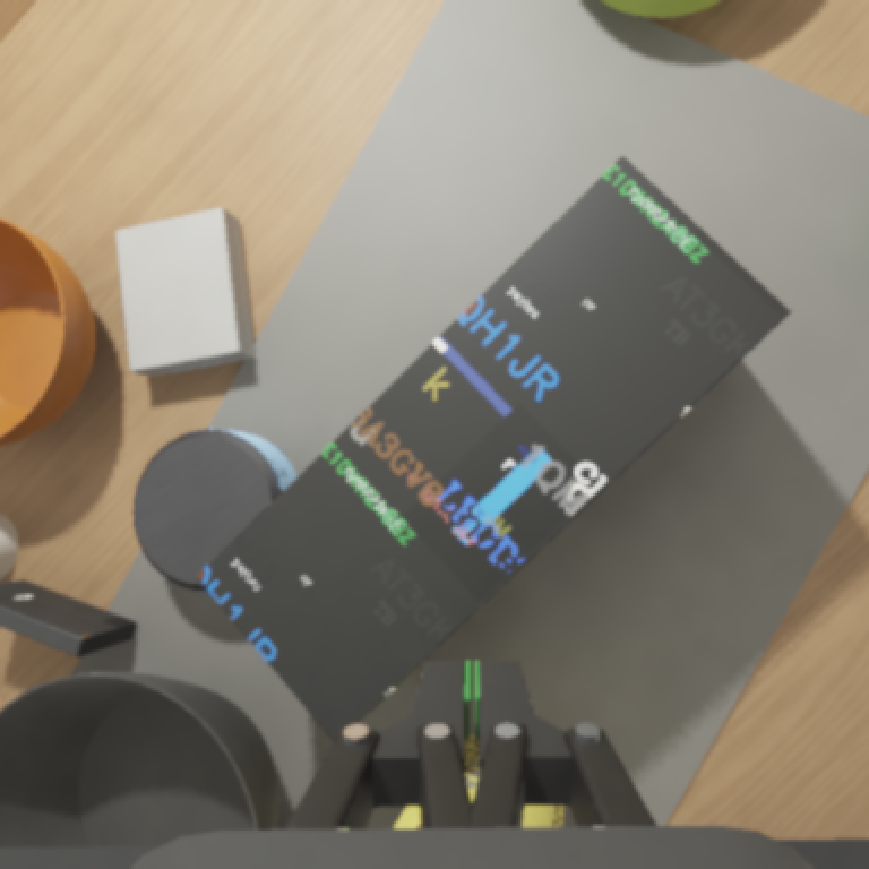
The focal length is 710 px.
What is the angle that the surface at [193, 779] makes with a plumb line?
90°
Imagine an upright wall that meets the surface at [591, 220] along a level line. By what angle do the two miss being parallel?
90°
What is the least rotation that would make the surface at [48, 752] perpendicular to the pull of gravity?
68°
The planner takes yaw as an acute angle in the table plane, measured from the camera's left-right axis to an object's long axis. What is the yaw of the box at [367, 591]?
43°
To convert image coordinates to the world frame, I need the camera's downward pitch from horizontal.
76°
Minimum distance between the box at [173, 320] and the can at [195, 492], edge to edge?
0.041 m
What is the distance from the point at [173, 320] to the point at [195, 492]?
0.100 m
